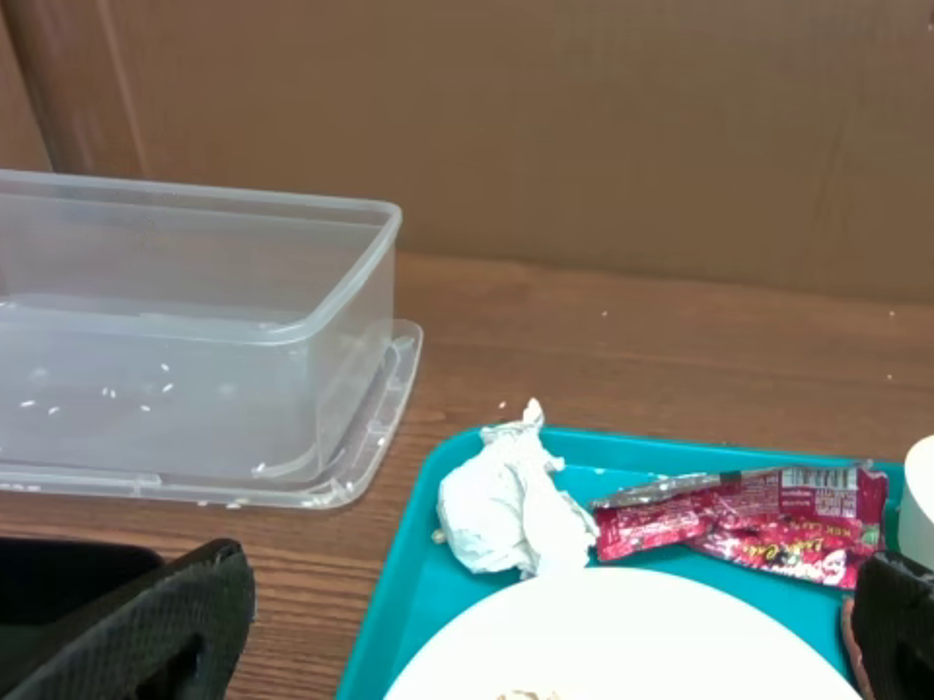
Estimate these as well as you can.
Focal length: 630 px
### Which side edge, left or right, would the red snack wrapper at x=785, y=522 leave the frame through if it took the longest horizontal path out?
left

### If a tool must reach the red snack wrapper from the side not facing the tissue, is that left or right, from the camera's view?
right

